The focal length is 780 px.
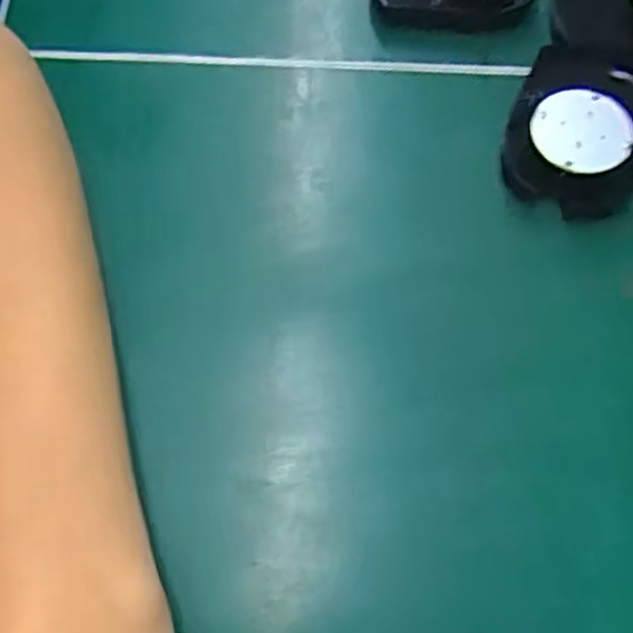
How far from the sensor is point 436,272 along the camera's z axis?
310mm

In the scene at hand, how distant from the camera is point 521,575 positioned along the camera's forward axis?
263 mm

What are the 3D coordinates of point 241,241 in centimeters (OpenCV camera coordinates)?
(-3.1, -3.1, 32.1)

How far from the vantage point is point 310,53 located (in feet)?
1.17

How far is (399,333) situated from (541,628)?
11.5 centimetres

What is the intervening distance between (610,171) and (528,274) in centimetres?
5.1

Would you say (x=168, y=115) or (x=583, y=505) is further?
(x=168, y=115)

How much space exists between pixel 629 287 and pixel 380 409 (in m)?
0.11

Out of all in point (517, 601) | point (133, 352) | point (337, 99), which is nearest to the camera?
point (517, 601)

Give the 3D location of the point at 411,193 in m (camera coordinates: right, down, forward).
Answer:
(0.039, -0.051, 0.322)

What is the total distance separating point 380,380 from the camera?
29.5 centimetres

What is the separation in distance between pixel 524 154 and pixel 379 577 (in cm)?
17.6

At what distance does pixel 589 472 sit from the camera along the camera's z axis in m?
0.27

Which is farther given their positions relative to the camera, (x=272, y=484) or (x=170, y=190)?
(x=170, y=190)

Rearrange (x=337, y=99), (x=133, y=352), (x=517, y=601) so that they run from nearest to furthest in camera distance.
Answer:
(x=517, y=601) < (x=133, y=352) < (x=337, y=99)

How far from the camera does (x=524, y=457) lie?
0.910 feet

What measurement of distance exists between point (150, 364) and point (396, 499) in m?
0.11

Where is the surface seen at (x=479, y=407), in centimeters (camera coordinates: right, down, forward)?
(6.0, 3.3, 28.6)

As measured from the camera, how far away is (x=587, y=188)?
1.025 feet

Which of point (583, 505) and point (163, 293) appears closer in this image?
point (583, 505)

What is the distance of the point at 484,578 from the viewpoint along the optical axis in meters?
0.26

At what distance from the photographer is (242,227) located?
0.32 m

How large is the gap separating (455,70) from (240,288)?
142 mm
